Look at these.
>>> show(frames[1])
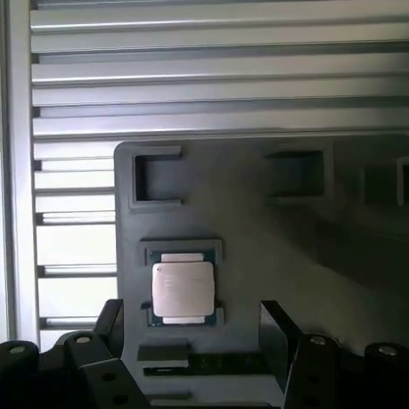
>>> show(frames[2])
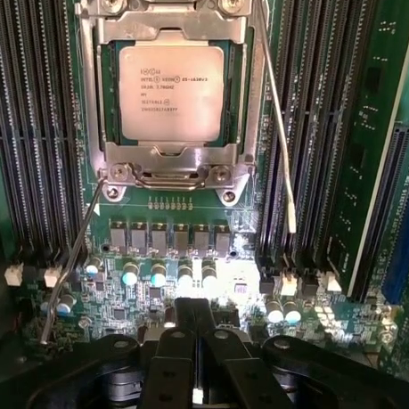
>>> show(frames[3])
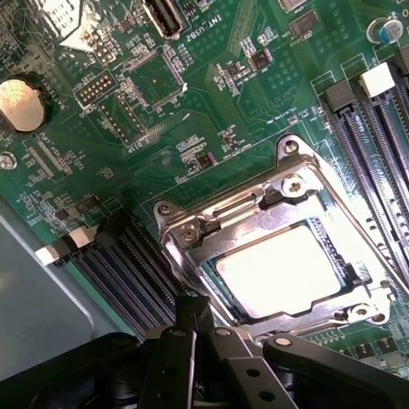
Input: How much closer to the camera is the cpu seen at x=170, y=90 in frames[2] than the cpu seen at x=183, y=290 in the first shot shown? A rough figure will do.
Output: 91 millimetres
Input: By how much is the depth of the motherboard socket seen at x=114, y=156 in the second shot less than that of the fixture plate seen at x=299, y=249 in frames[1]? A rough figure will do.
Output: 91 millimetres
